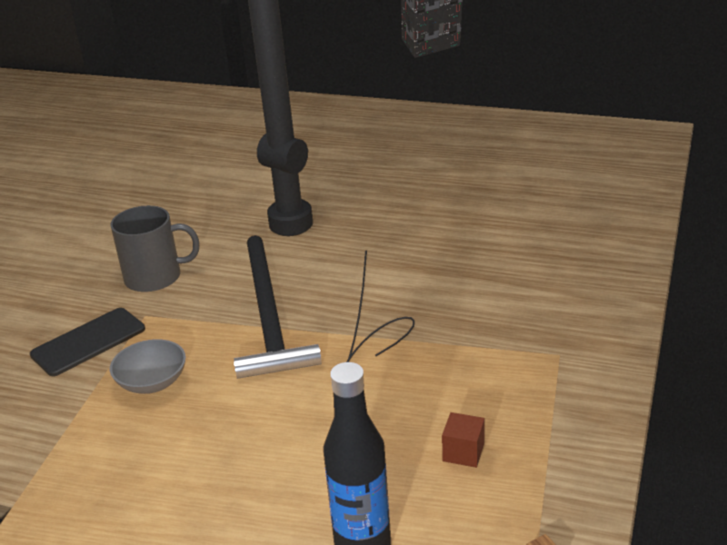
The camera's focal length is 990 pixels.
What is the depth value of the bottle at column 355, row 465? Use cm.

Somewhere near 94 cm.

What distance separates the phone at column 86, row 341 from the camera? Use cm.

The depth is 135 cm.

depth from camera for the cube at column 463, row 440
Use cm.

Close to 110 cm.

Is the bowl at column 148, row 366 at less than 80 cm from the camera? Return a boolean.

False

quick check: the surface at column 469, row 348 or the surface at column 632, row 154 closer to cam?

It looks like the surface at column 469, row 348 is nearer.

Estimate depth: the surface at column 177, row 347. Use cm.

Roughly 129 cm from the viewpoint.

how far away is the surface at column 237, row 160 from the camera in this shot
Use cm.

I'd estimate 180 cm.

